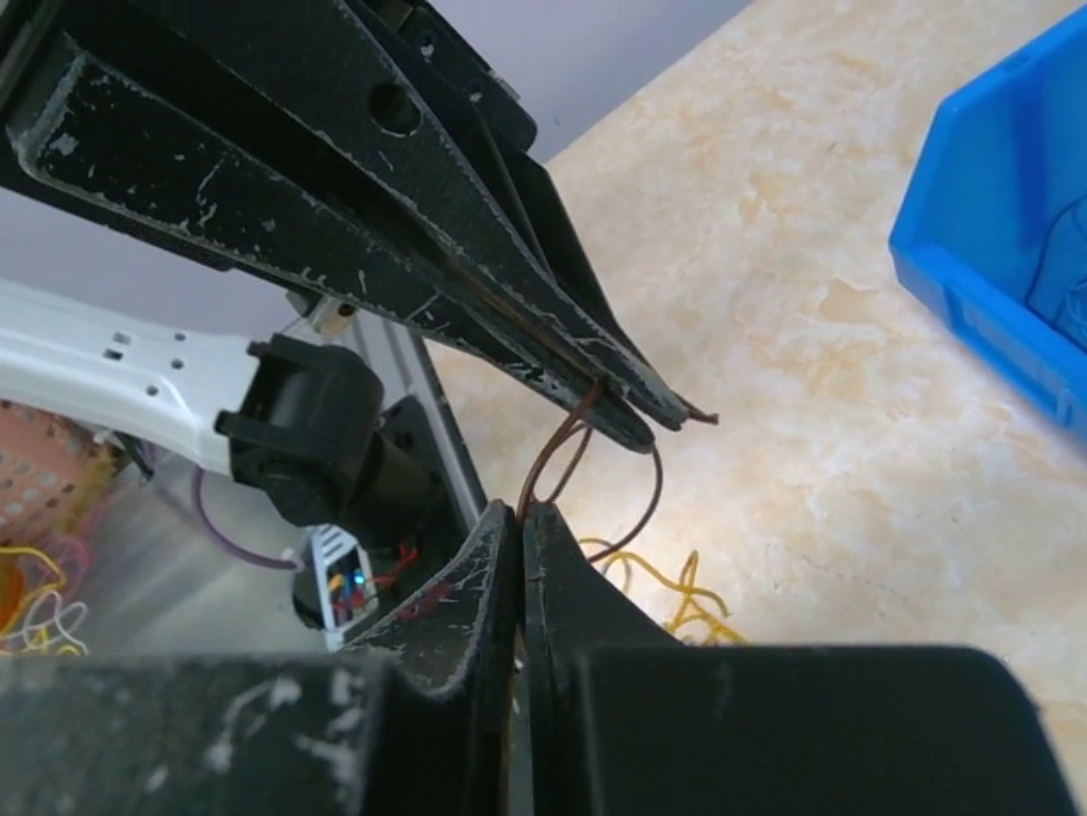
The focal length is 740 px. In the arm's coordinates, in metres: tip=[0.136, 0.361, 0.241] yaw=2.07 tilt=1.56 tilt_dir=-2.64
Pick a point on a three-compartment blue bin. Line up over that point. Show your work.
Three-compartment blue bin: at (1079, 247)
Going straight down, the gripper lands at: (798, 773)
Error right in the picture ~ 0.189 m
Error up in the picture ~ 0.209 m
Picture right, in the arm's axes = (cos(yaw), sin(yaw)) = (cos(2.07), sin(2.07)) = (-0.479, 0.878)
Picture up, in the arm's axes = (-sin(yaw), cos(yaw)) = (-0.878, -0.479)
Move = error right * picture right + error up * picture up = 0.189 * (-0.479, 0.878) + 0.209 * (-0.878, -0.479) = (-0.274, 0.066) m
Goal = tip + move = (0.136, 0.361) + (-0.274, 0.066) = (-0.138, 0.427) m
Distance to move = sqrt((-0.274)**2 + 0.066**2) = 0.282 m
Lined up before moving (within 0.02 m)? 0.282 >= 0.02, so no
